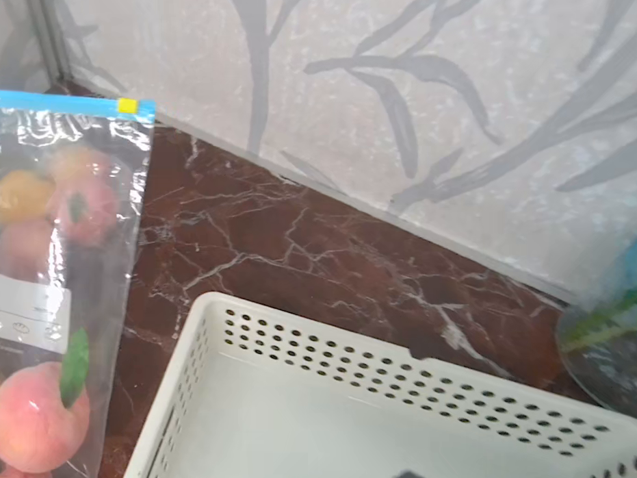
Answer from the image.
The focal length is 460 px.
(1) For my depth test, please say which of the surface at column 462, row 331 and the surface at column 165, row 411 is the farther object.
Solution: The surface at column 462, row 331.
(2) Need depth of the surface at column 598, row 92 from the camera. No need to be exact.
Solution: 48 centimetres.
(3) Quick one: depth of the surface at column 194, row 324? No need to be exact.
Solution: 38 centimetres.
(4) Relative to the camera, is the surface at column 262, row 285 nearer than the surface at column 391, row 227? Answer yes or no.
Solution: Yes.
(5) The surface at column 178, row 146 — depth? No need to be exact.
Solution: 63 centimetres.
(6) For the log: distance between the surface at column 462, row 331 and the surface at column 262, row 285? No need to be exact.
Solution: 20 centimetres.
